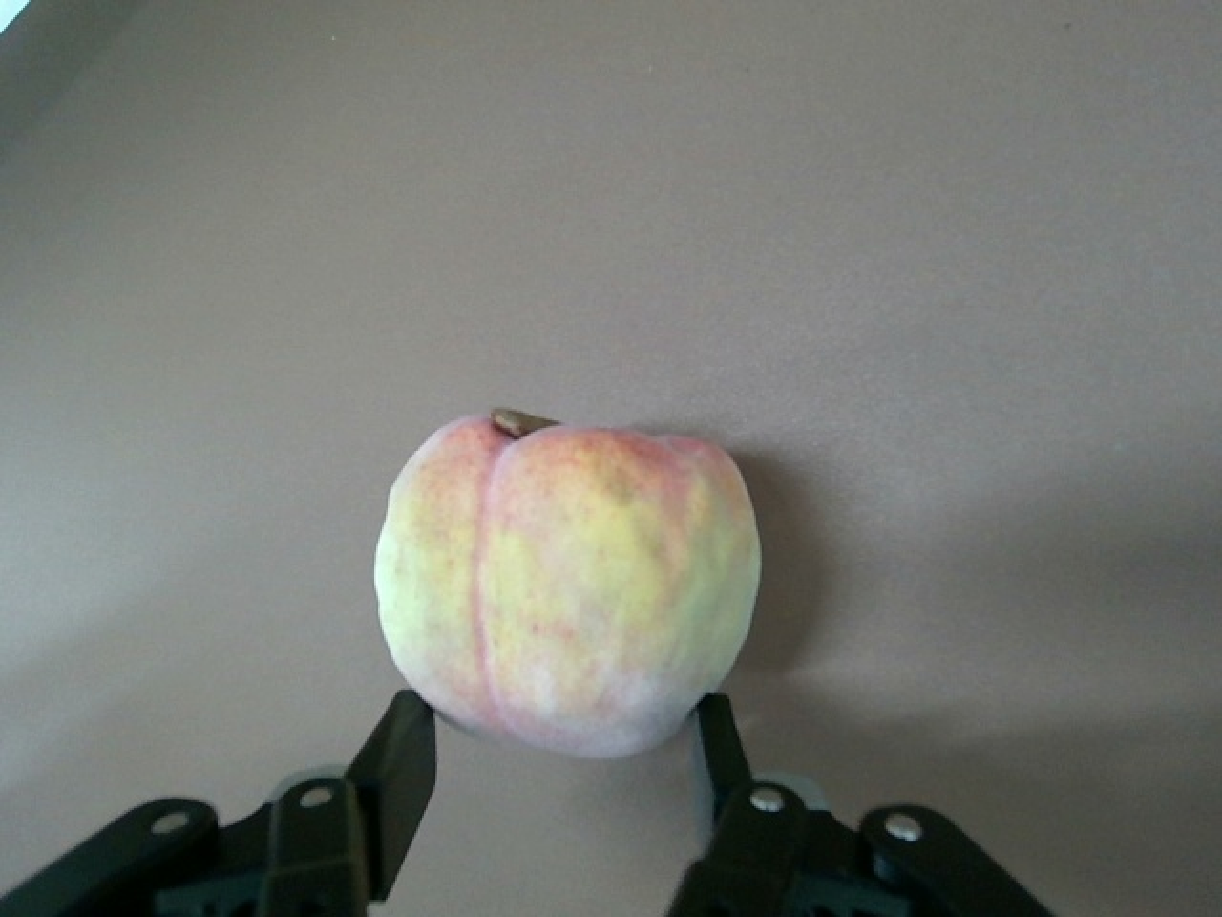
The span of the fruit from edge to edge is 73 mm.
